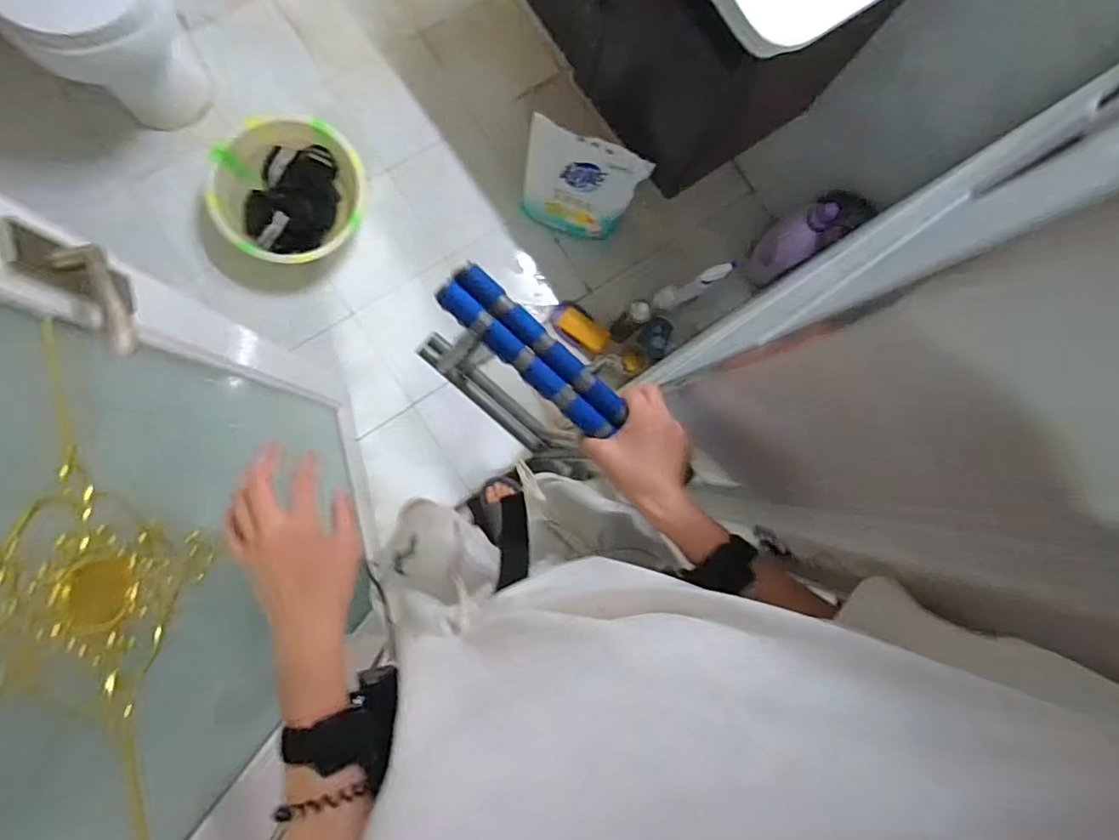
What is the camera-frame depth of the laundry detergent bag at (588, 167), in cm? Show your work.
Edge pixels: (530, 124), (651, 173)
Physical size across the view ≈ 33.5 cm
Apparent size = sqrt((651 - 530)^2 + (173 - 124)^2) = 131 px
Focal length ≈ 550 px
Depth = focal length * physical size / apparent size = 550 * 33.5 / 131 = 140.6 cm
